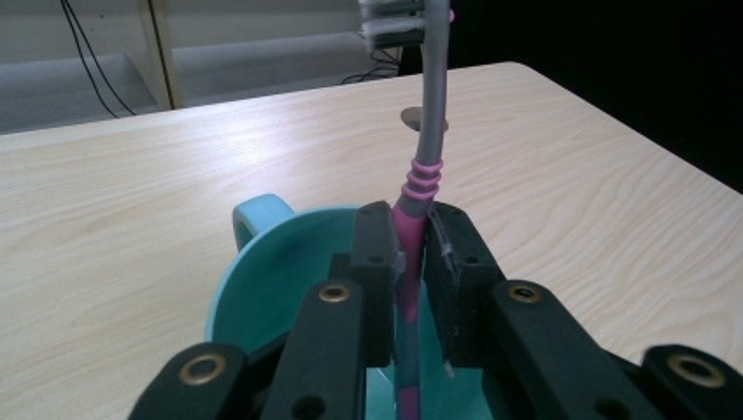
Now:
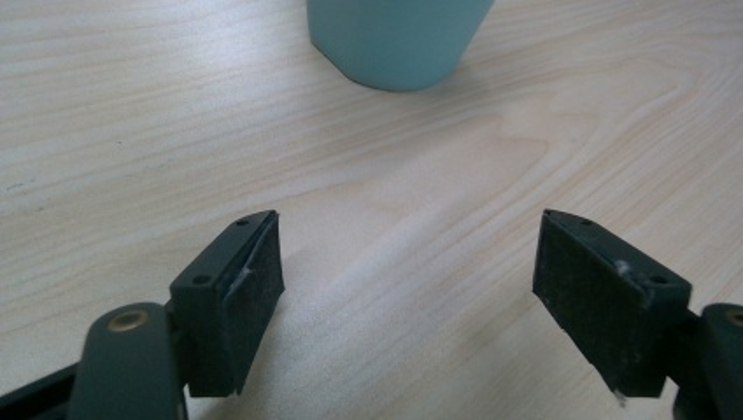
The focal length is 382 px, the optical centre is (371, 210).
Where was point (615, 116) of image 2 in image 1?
out of view
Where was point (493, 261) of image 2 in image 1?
out of view
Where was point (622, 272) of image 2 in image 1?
on the gripper
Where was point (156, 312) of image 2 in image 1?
on the gripper
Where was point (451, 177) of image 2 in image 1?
out of view
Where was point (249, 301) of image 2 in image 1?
on the gripper
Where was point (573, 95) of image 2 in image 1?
out of view
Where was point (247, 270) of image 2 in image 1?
on the gripper
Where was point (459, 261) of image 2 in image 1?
out of view
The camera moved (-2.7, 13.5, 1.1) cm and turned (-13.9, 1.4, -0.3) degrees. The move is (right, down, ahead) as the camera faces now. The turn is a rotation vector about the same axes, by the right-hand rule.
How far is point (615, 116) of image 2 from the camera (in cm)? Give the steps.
In image 1: out of view, so can't triangulate
Depth ≈ 18.9 cm
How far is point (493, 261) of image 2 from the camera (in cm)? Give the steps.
In image 1: out of view, so can't triangulate
Depth ≈ 13.2 cm
